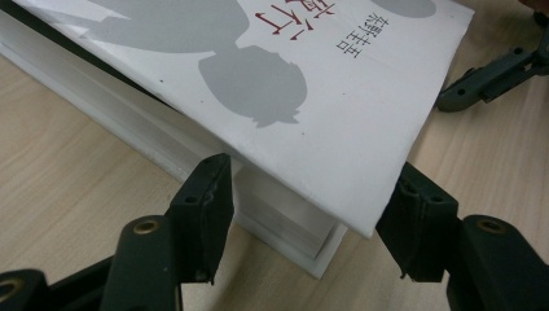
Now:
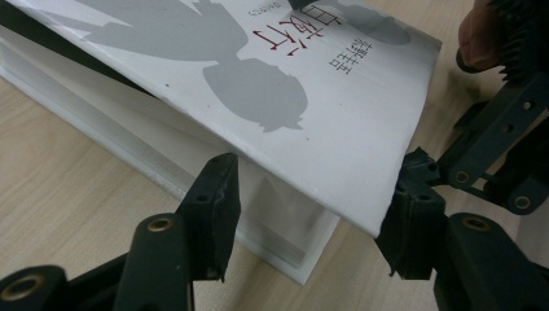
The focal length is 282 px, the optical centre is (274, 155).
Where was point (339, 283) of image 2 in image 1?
[363, 277]
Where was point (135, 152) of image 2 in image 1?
[135, 129]
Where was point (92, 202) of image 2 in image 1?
[86, 182]
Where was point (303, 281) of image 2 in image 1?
[319, 276]
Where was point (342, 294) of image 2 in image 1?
[367, 291]
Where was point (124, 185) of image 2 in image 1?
[122, 165]
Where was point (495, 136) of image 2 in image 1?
moved
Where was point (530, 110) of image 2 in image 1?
moved
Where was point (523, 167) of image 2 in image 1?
moved
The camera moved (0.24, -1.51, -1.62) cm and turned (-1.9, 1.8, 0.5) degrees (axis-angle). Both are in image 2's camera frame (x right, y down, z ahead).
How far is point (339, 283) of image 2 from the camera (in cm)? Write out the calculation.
Same point in image 1: (363, 277)
Lens distortion: small
Without the rotation = (363, 277) rotated by (1.9, -1.8, -0.5) degrees = (353, 264)
Shift in y = 264 - 283 = -19 px
Pixels from centre = 264 - 155 = 109 px
Depth = (focal length * move down - pixels from centre * move ahead) / shift = (282 * (-1.51) - 109 * (-1.62)) / (-19) = (-425.82 - (-176.58)) / (-19) = -249.24 / (-19) = 13.1 cm
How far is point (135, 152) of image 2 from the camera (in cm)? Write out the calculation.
Same point in image 1: (135, 129)
Lens distortion: small
Without the rotation = (135, 129) rotated by (1.9, -1.8, -0.5) degrees = (123, 120)
Shift in y = 120 - 152 = -32 px
Pixels from centre = 120 - 155 = -35 px
Depth = (focal length * move down - pixels from centre * move ahead) / shift = (282 * (-1.51) - (-35) * (-1.62)) / (-32) = (-425.82 - 56.7) / (-32) = -482.52 / (-32) = 15.1 cm
